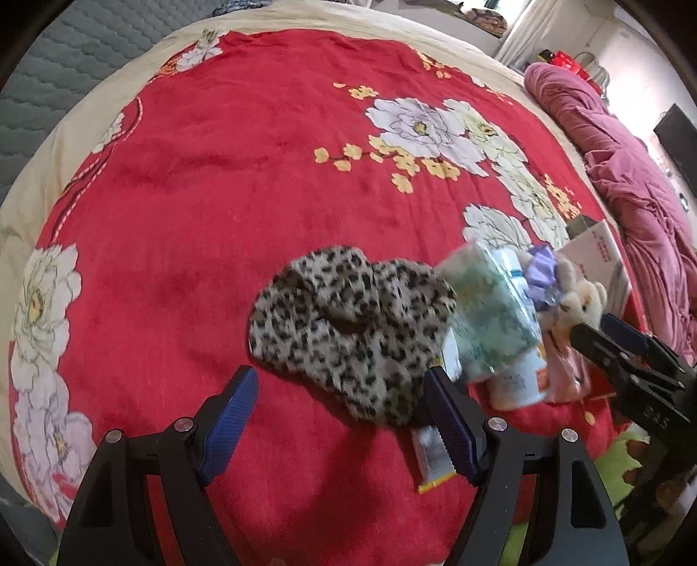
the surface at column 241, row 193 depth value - 174 millimeters
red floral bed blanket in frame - yes
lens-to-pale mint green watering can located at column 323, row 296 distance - not in the image
